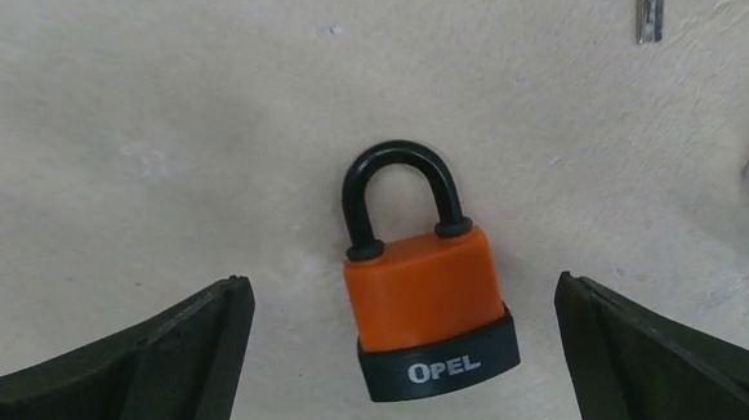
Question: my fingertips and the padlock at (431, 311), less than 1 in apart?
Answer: Yes

